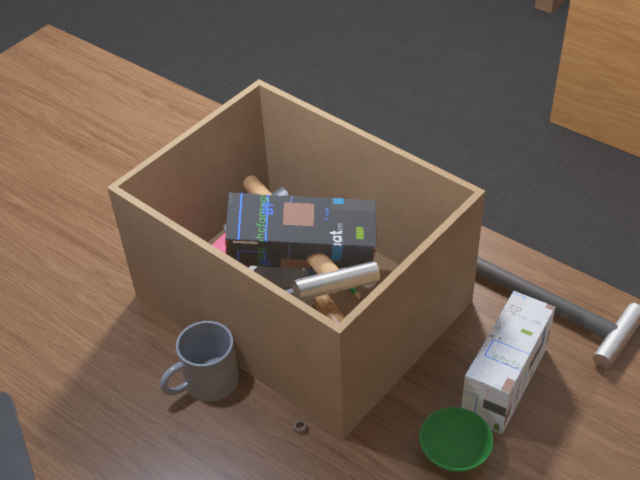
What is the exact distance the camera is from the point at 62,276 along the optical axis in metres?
1.47

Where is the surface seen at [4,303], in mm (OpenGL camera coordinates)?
(-472, -95, -1433)

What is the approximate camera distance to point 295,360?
1205 mm

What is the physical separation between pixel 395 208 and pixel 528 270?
0.763 feet

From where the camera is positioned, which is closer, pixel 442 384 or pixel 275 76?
pixel 442 384

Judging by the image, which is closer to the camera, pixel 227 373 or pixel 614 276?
pixel 227 373

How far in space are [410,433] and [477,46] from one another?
2.41 m

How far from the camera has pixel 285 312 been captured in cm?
114.7

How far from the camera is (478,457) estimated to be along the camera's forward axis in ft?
3.97

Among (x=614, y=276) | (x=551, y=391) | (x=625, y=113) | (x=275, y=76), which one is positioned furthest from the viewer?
(x=275, y=76)

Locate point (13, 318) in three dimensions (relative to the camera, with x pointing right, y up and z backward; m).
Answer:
(-0.452, -0.116, -1.412)

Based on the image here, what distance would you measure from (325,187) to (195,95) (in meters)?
0.43

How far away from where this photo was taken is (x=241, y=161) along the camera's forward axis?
147.5cm

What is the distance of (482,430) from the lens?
1.23 m

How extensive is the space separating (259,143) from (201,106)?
300 millimetres

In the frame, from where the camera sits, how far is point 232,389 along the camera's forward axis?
130.4cm

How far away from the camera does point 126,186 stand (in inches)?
50.86
